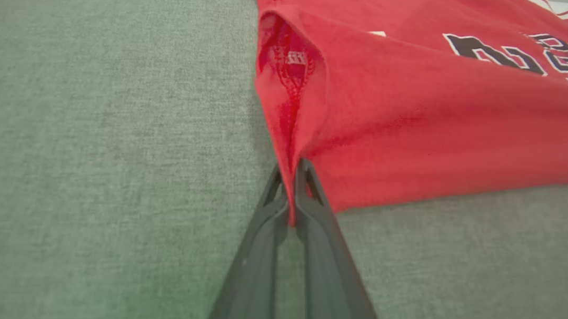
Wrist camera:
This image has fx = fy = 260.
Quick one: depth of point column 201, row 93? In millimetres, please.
135 mm.
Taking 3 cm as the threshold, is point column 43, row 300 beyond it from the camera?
Yes.
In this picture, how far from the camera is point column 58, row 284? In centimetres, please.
8.8 cm.
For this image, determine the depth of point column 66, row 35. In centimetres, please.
14.6 cm.
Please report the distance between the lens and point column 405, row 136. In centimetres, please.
13.5 cm.
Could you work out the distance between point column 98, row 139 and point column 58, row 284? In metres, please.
0.061 m.
